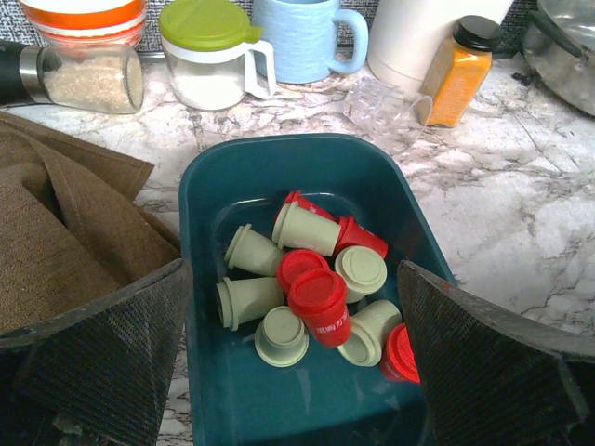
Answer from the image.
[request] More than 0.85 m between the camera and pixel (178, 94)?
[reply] no
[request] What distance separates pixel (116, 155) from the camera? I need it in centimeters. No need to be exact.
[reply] 33 cm or so.
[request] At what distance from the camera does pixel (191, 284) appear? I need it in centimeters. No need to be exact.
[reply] It's 15 cm away.
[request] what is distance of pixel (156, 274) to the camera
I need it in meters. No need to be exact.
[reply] Around 0.12 m.
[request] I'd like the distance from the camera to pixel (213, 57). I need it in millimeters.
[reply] Looks like 329 mm.
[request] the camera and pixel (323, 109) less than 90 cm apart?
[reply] yes
